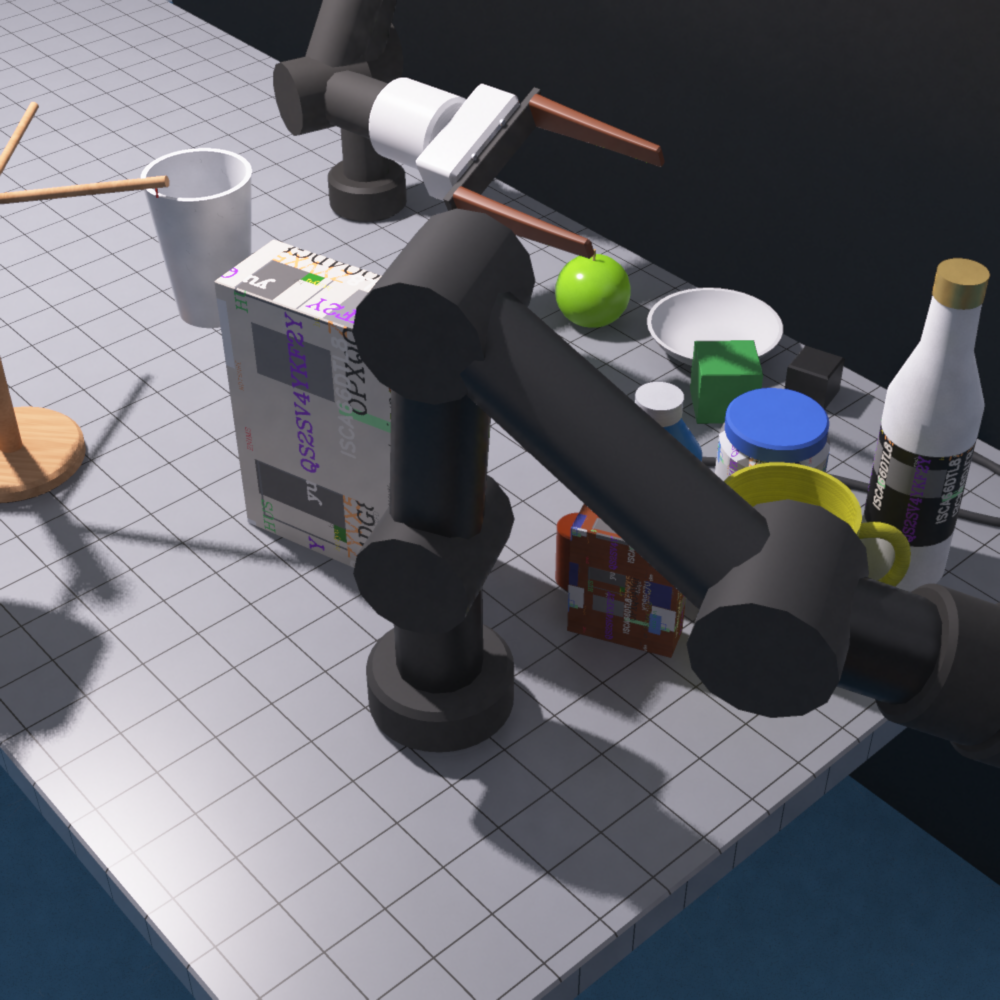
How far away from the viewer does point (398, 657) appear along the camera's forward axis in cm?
92.9

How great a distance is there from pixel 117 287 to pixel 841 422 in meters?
0.623

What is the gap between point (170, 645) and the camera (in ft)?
3.299

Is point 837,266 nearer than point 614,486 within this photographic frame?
No

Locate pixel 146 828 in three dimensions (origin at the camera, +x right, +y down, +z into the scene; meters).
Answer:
(-0.203, 0.189, 0.892)

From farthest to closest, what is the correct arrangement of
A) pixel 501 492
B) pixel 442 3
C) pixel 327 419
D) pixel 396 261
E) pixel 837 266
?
1. pixel 442 3
2. pixel 837 266
3. pixel 327 419
4. pixel 501 492
5. pixel 396 261

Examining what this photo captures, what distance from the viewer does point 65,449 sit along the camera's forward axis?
1.142 meters

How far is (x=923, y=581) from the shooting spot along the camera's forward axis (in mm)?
1039

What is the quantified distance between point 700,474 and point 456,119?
0.464m

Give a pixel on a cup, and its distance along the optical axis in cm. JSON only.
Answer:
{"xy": [201, 225], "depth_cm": 99.6}

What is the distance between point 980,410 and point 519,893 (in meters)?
0.411

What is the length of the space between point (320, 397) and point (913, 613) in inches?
16.57

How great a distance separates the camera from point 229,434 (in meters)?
1.179

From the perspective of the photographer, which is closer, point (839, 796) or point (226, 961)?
point (226, 961)

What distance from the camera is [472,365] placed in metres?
0.746

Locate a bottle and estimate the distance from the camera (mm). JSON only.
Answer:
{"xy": [929, 431], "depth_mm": 959}

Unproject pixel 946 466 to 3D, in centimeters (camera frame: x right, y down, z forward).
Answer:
(28.1, -2.1, 97.5)

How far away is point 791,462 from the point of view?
1.016 metres

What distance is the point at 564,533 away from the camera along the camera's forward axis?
1.016 m
